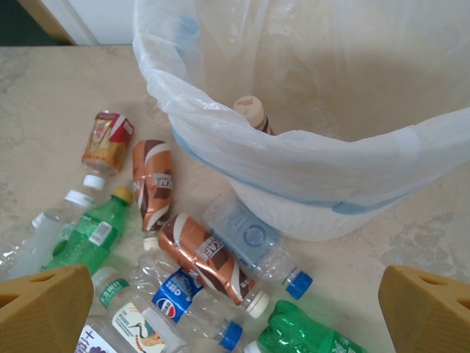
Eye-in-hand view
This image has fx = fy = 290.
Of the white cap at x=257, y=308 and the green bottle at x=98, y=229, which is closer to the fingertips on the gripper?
the white cap
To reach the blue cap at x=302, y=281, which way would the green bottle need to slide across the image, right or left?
right
